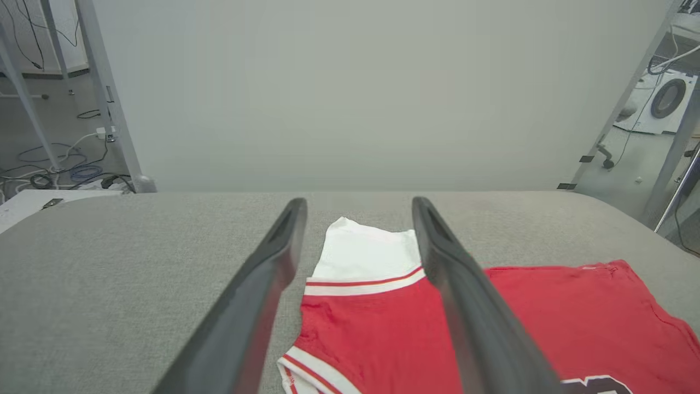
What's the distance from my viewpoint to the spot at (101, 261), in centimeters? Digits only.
28.3
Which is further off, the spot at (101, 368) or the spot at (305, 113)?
spot at (305, 113)
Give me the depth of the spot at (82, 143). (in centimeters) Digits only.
128.5
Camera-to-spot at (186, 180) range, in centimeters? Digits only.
67.2
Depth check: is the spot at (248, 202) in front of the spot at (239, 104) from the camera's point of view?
Yes
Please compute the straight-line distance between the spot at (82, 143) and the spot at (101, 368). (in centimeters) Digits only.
162.6
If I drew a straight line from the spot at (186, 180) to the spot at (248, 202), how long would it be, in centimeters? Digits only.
37.2
